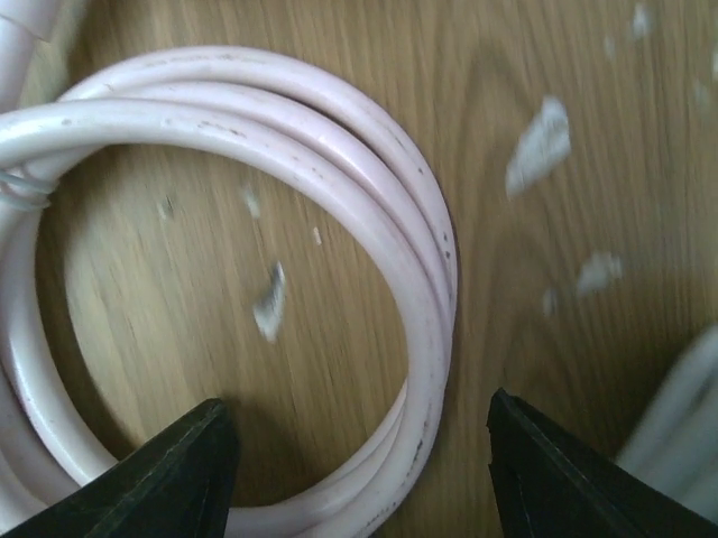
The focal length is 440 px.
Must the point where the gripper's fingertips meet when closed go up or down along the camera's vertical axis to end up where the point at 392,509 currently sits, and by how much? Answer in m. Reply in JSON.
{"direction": "down", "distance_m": 0.020}

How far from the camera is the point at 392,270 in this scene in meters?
0.09

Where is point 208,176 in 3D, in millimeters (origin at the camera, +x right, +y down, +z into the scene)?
(-31, -19, 90)

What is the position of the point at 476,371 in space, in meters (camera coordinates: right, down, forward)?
(0.027, 0.024, 0.104)

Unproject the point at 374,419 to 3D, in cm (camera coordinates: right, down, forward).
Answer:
(0.3, 3.5, 10.2)

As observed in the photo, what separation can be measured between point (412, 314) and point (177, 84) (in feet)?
0.21

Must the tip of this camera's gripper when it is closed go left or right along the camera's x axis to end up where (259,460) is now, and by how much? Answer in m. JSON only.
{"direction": "left", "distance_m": 0.023}

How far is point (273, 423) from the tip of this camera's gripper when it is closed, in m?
0.02

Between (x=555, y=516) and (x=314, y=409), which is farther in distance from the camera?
(x=314, y=409)

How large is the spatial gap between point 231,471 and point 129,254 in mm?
49

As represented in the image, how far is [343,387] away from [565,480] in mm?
51

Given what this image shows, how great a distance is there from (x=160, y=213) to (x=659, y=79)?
0.12m

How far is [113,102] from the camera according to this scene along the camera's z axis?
0.08m

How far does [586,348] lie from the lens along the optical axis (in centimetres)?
10.8

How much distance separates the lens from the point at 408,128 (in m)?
0.10

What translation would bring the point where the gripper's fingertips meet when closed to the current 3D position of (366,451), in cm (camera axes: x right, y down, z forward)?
(0.1, 0.9, 0.6)

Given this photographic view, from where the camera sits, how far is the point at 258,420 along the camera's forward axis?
0.10m

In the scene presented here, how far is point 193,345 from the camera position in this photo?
93mm

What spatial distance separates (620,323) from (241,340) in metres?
0.09

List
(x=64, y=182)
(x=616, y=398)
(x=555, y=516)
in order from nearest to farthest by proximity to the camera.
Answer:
1. (x=555, y=516)
2. (x=64, y=182)
3. (x=616, y=398)

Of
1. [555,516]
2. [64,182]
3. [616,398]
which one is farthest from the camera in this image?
[616,398]

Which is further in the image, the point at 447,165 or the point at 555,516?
the point at 447,165

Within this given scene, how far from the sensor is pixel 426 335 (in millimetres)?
88

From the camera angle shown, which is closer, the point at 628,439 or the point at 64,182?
the point at 64,182

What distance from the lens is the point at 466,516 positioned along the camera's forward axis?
0.11 metres

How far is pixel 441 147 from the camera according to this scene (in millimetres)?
96
